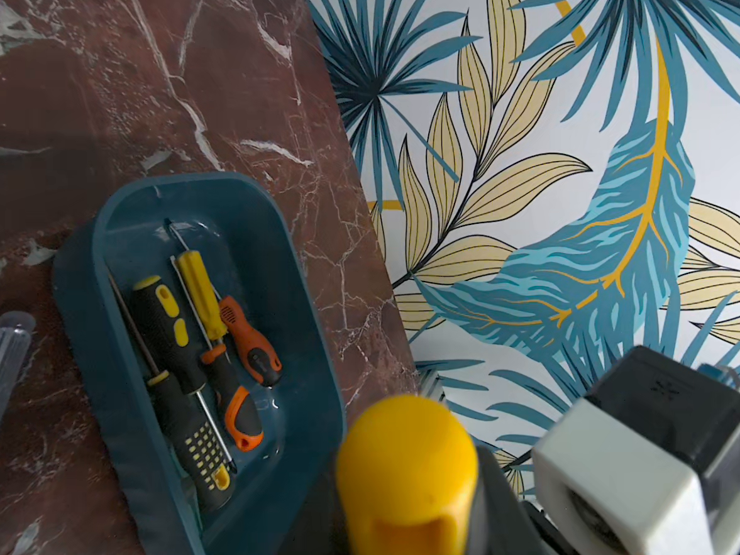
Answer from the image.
Tell me the sideways offset of the teal storage box seen at <222, 546> relative to the end effector.
12.7 centimeters to the left.

In which lateral direction, left or right, does the screwdriver seen at <259, 360> sit relative to the gripper?
Left.

Compute the left/right, up/down and forward/back components of the move to the yellow cap seen at <406, 454>, in the hand frame.
0.0 centimeters to the left / 2.9 centimeters up / 1.9 centimeters back.

What advance is still needed to bring the fingertips level with the teal storage box seen at <222, 546>?
Approximately 10.2 centimeters.

Given the wrist camera frame, should the end effector be moved up or down to point directly at the teal storage box seen at <222, 546>?
Down.

Does the TCP fall short of the screwdriver seen at <259, 360> after 10 centimeters along its heading? Answer yes or no.
Yes.

